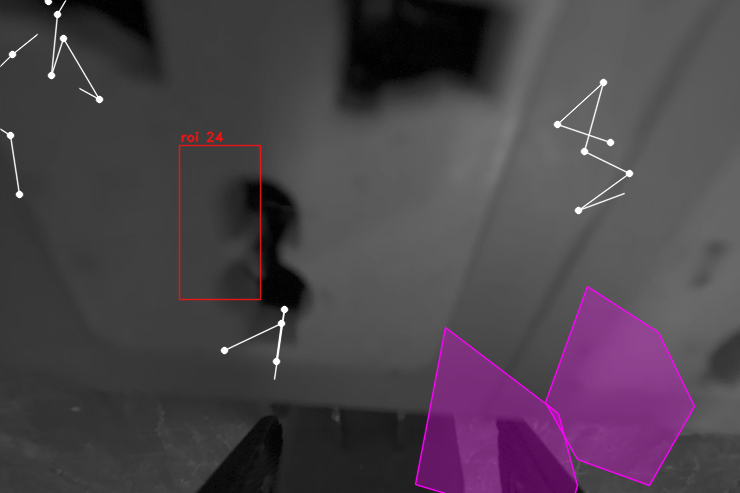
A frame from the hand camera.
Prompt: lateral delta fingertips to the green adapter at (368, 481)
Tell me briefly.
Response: Taken left-right from the claw, the green adapter at (368, 481) is located 0.005m left.

